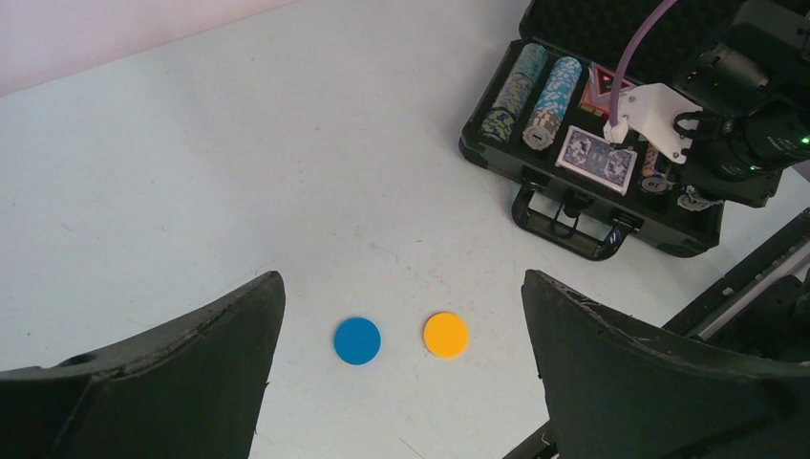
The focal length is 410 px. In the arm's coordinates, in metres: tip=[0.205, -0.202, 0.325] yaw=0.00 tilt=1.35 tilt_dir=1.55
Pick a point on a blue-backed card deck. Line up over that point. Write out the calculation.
Blue-backed card deck: pixel (596, 158)
Going straight down, the gripper lands at: (378, 382)
Gap right in the image: about 0.262 m
Gap up in the image: about 0.256 m
Image right, in the arm's axes = (cos(yaw), sin(yaw)) = (cos(0.00), sin(0.00)) = (1.000, 0.000)
Image up, in the arm's axes = (-sin(yaw), cos(yaw)) = (0.000, 1.000)
Move = gap right * image right + gap up * image up = 0.262 * (1.000, 0.000) + 0.256 * (0.000, 1.000) = (0.262, 0.256) m
New position = tip + move = (0.205, -0.202) + (0.262, 0.256) = (0.467, 0.054) m
Length of the move = sqrt(0.262^2 + 0.256^2) = 0.366 m
Lined up before the move (within 0.02 m)? 0.366 >= 0.02, so no
